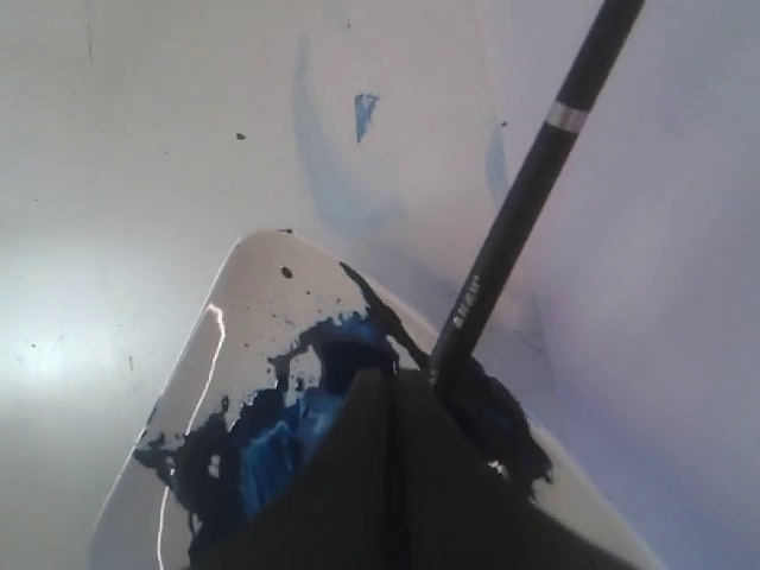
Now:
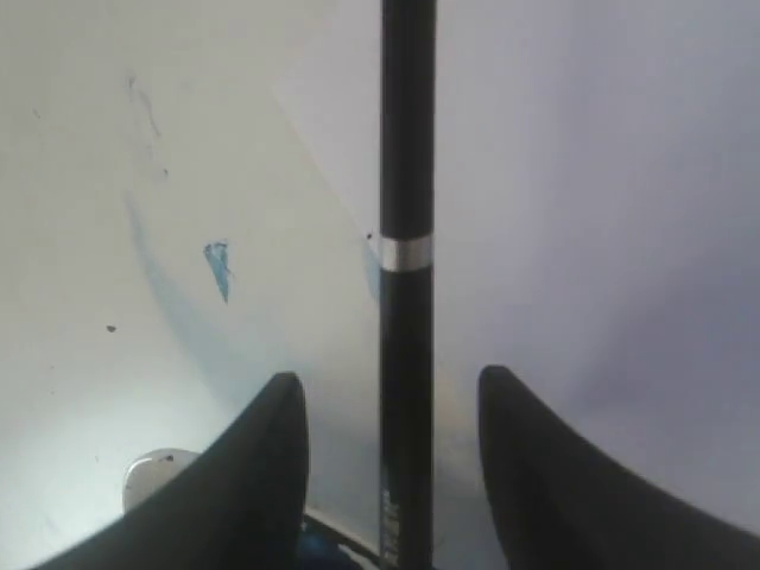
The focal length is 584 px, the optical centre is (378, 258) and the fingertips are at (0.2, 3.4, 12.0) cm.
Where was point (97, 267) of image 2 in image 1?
[247, 86]
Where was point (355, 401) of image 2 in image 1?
[445, 252]
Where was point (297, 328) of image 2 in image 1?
[413, 180]
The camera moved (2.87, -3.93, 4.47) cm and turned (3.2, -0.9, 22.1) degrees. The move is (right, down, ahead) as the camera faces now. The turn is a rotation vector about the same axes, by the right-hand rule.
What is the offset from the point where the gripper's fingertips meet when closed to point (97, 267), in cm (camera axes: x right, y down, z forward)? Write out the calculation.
Same point in image 1: (247, 86)
Lens distortion: small
Corrected for the turn = (247, 86) rotated by (-3.2, 0.9, -22.1) degrees = (210, 180)
Shift in x = 210 − 97 = 113 px
Pixels from centre = 210 − 378 = -168 px
Depth = (focal length × move right − pixels from centre × move ahead) / shift = (584 × 2.87 − (-168) × 4.47) / 113 = (1676.08 − (-750.96)) / 113 = 2427.04 / 113 = 21.5 cm
Right of the camera = (x − centre x) × depth / focal length = (97 − 378) × 21.5 / 584 = -10.3 cm
Down from the camera = (y − centre y) × depth / focal length = (267 − 258) × 21.5 / 584 = 0.3 cm
Offset = (right, down, depth) − fingertips = (-10.3, 0.3, 21.5) − (0.2, 3.4, 12.0) = (-10.5, -3.1, 9.5) cm
Between the fingers? no
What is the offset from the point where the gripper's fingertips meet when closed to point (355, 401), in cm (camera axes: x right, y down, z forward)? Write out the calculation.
Same point in image 1: (445, 252)
Lens distortion: small
Corrected for the turn = (445, 252) rotated by (-3.2, 0.9, -22.1) degrees = (453, 257)
Shift in y = 257 − 401 = -144 px
Pixels from centre = 257 − 258 = -1 px
Depth = (focal length × move down − pixels from centre × move ahead) / shift = (584 × (-3.93) − (-1) × 4.47) / (-144) = (-2295.12 − (-4.47)) / (-144) = -2290.65 / (-144) = 15.9 cm
Right of the camera = (x − centre x) × depth / focal length = (355 − 378) × 15.9 / 584 = -0.6 cm
Down from the camera = (y − centre y) × depth / focal length = (401 − 258) × 15.9 / 584 = 3.9 cm
Offset = (right, down, depth) − fingertips = (-0.6, 3.9, 15.9) − (0.2, 3.4, 12.0) = (-0.8, 0.5, 3.9) cm
Between the fingers? no
